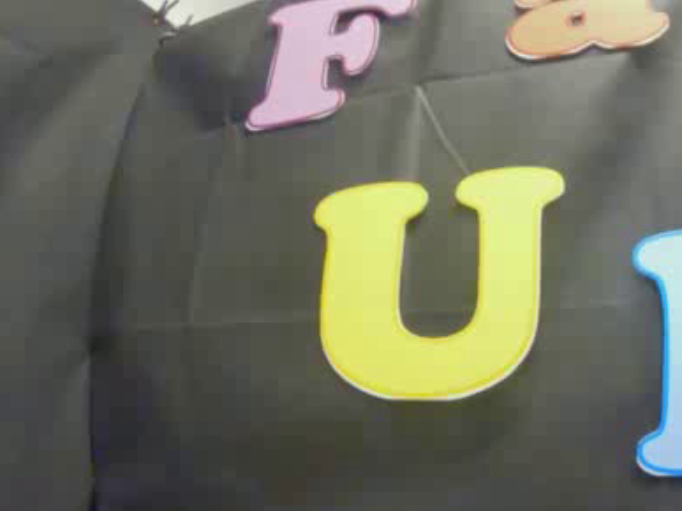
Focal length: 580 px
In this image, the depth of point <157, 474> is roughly 33.9 in.
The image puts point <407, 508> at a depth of 25.6 in.
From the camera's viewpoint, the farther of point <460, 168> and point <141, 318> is point <141, 318>.
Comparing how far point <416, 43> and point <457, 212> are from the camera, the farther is point <416, 43>.
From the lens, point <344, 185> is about 35.5 in away.
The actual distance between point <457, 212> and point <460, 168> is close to 3.2 in.
